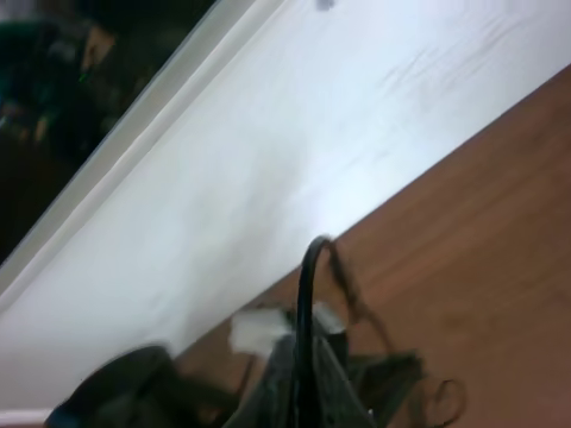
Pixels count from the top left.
Which of these is closer to the viewer: pixel x=189, y=189 or pixel x=347, y=192? Reply in plain English.
Pixel x=189, y=189, by the look of it.
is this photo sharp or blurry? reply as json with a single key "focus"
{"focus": "blurry"}
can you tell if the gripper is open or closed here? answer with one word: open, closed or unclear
unclear
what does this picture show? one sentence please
a blurry, tilted view of a white wall-like surface next to a brown surface, with a curved black cable and some dark objects at the bottom and a dark area in the top left.
